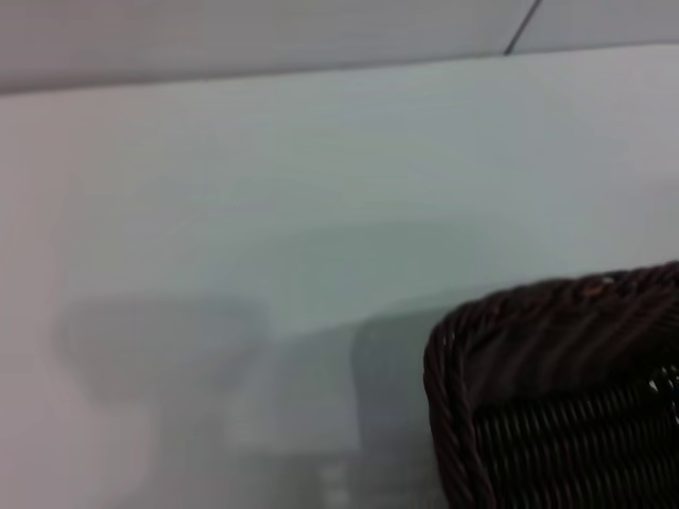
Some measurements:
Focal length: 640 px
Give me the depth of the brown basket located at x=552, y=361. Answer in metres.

0.336 m

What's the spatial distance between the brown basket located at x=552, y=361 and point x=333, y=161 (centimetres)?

18.7 cm

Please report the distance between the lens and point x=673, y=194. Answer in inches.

18.5 in

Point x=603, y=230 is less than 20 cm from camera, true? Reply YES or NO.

NO

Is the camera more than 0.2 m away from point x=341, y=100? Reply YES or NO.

YES

